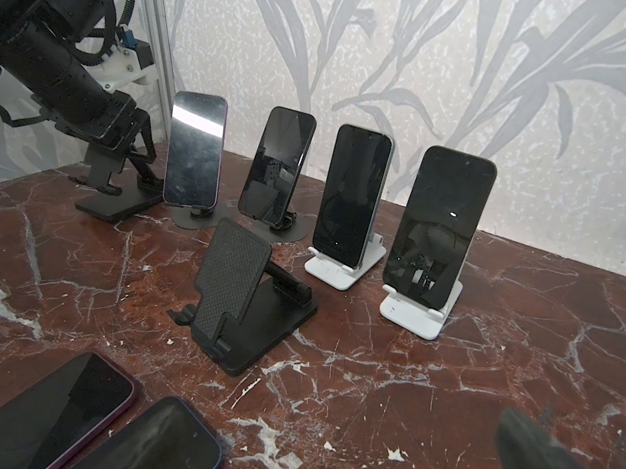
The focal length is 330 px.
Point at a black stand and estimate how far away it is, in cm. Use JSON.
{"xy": [235, 307], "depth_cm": 26.8}
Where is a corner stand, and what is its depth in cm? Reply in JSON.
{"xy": [326, 269], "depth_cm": 41.3}
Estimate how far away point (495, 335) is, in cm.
35.6
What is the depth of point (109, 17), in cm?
37.5
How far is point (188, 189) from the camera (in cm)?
45.3
